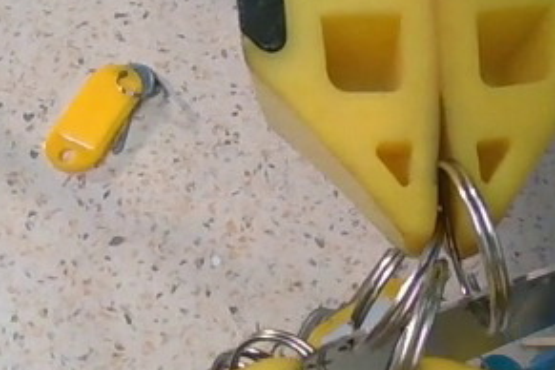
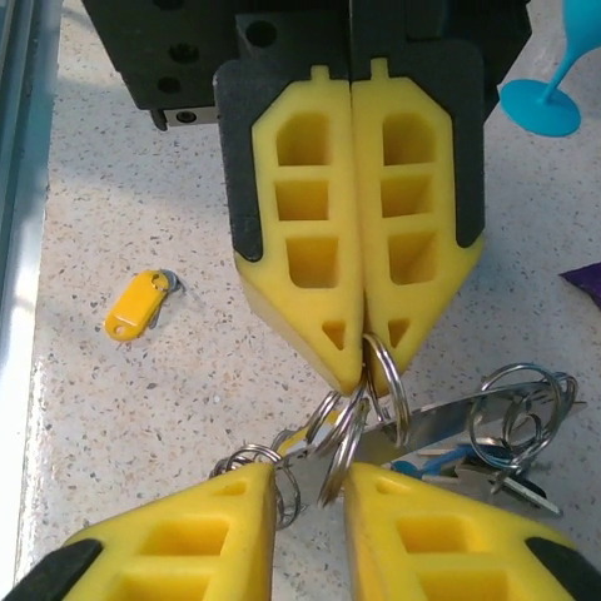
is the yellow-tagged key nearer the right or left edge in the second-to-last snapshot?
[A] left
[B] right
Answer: [A] left
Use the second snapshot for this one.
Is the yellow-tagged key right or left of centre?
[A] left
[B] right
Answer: [A] left
